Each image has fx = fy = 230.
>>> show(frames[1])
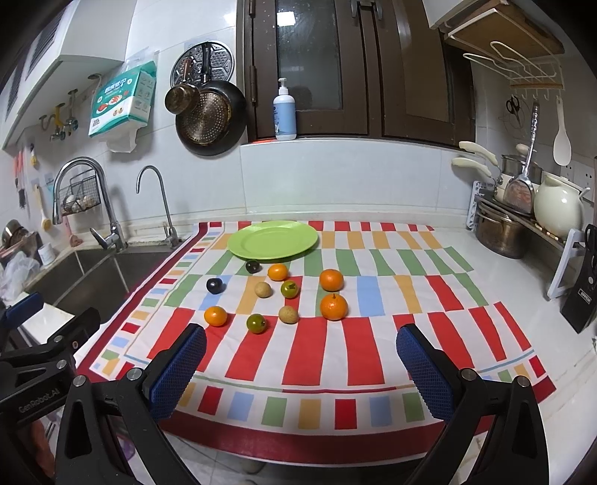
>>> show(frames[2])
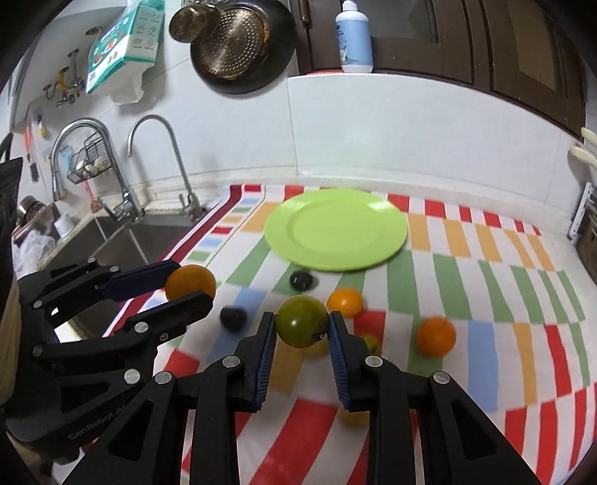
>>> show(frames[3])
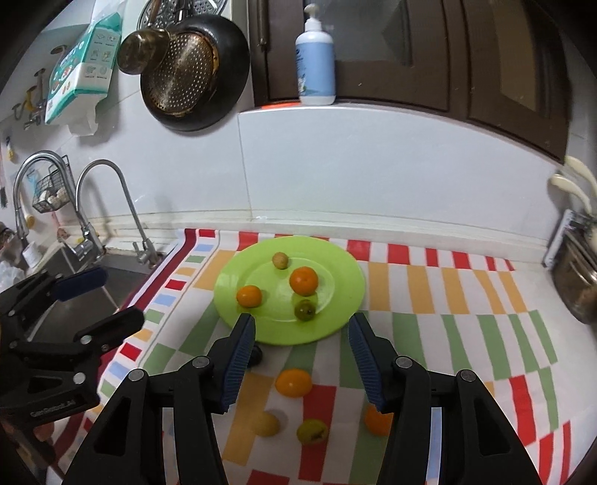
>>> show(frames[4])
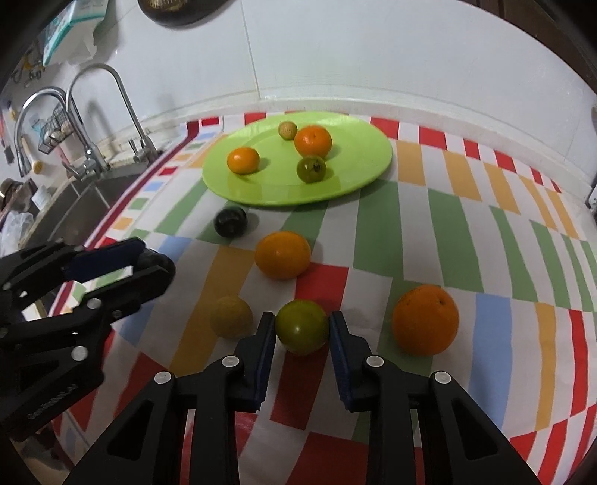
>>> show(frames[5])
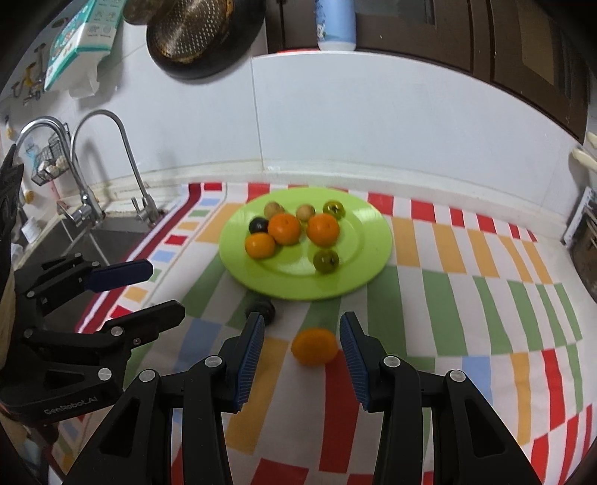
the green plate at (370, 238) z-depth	28.0cm
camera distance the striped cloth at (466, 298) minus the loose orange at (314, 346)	4.7cm
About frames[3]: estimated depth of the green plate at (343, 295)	31.1cm
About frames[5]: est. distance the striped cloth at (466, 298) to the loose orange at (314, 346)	19.1cm
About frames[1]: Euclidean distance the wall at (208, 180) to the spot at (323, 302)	52.4cm
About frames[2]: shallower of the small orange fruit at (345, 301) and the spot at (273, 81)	the small orange fruit at (345, 301)
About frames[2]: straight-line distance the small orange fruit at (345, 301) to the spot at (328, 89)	35.4cm
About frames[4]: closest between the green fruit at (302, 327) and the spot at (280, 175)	the green fruit at (302, 327)
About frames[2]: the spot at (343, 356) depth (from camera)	7.8cm
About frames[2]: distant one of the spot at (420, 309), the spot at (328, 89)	the spot at (328, 89)
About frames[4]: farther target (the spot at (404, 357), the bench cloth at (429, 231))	the bench cloth at (429, 231)
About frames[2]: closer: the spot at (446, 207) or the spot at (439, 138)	the spot at (439, 138)
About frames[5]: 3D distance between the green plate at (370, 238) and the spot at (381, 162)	14.7cm
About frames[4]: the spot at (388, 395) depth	5.9cm
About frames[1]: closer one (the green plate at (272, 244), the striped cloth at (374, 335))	the striped cloth
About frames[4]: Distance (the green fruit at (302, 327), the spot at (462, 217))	18.2cm
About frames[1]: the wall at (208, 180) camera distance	62.5cm
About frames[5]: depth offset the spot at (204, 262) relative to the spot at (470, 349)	11.0cm
